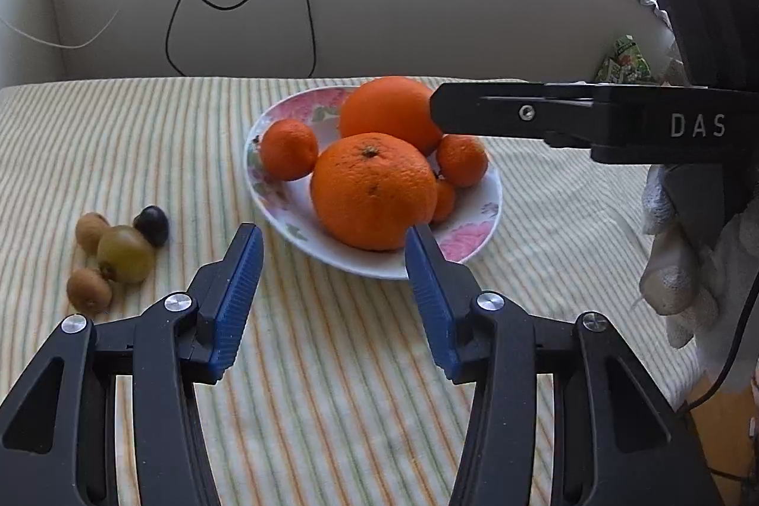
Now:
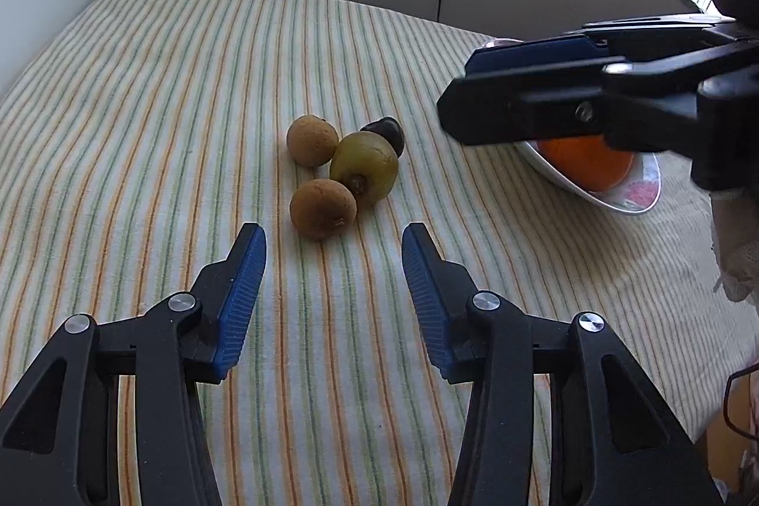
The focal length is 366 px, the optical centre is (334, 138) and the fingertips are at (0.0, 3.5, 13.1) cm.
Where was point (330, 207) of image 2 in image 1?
[82, 292]
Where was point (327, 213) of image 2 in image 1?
[82, 296]
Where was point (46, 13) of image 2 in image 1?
out of view
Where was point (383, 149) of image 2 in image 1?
[135, 241]
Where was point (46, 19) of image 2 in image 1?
out of view
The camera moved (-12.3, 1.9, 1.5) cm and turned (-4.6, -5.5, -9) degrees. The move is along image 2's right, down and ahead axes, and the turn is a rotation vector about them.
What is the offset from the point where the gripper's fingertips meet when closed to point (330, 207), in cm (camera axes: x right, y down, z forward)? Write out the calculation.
Same point in image 1: (82, 292)
Lens distortion: too large to triangulate
Depth by eye ~ 14.5 cm
Right of the camera = (x - centre x) * depth / focal length = (330 - 334) * 14.5 / 366 = -0.2 cm
Down from the camera = (y - centre y) * depth / focal length = (207 - 138) * 14.5 / 366 = 2.7 cm
From the fingertips = (right, down, depth) - fingertips = (-0.2, 2.7, 14.5) - (0.0, 3.5, 13.1) = (-0.2, -0.8, 1.4) cm
Between the fingers? no
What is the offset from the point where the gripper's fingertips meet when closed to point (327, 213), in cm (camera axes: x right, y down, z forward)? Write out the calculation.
Same point in image 1: (82, 296)
Lens distortion: too large to triangulate
Depth by eye ~ 14.5 cm
Right of the camera = (x - centre x) * depth / focal length = (327 - 334) * 14.5 / 366 = -0.3 cm
Down from the camera = (y - centre y) * depth / focal length = (213 - 138) * 14.5 / 366 = 3.0 cm
From the fingertips = (right, down, depth) - fingertips = (-0.3, 3.0, 14.5) - (0.0, 3.5, 13.1) = (-0.3, -0.5, 1.4) cm
Between the fingers? no
